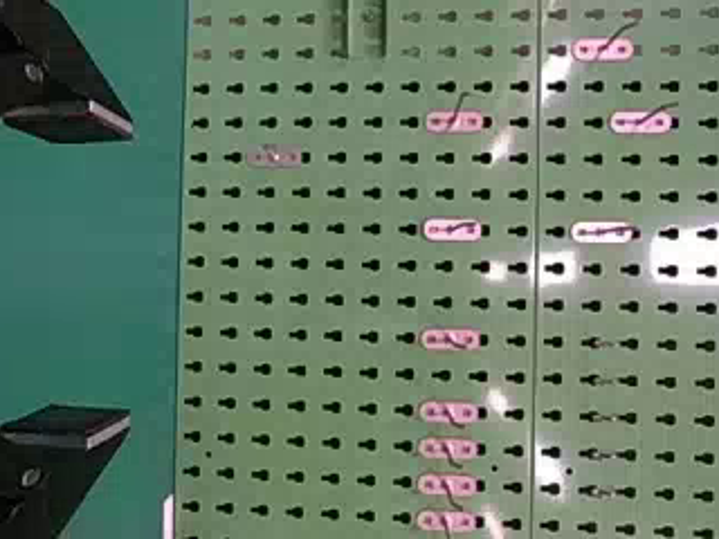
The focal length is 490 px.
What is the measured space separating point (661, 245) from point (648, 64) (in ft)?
0.88

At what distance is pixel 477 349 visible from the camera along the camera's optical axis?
0.71 meters

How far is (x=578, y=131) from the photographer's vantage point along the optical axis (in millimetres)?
718

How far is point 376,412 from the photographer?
2.362 feet

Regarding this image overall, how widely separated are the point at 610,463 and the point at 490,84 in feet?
1.91

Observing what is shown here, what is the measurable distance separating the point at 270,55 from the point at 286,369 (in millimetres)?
494

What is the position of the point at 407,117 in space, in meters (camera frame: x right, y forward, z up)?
(0.071, 0.728, 0.226)

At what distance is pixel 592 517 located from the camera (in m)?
0.71

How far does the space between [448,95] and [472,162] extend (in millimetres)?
108

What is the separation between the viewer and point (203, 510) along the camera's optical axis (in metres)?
0.73

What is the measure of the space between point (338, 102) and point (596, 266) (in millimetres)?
454

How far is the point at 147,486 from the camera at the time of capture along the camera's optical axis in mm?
719

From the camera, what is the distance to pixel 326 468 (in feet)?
2.36

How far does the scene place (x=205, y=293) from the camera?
0.73 meters

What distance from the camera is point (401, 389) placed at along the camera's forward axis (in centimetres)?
71.6

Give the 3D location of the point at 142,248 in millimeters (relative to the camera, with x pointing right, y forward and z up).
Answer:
(-331, 727, 32)

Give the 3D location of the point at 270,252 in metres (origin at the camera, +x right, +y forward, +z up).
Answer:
(-0.135, 0.730, 0.025)

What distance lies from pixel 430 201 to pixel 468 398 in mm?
296
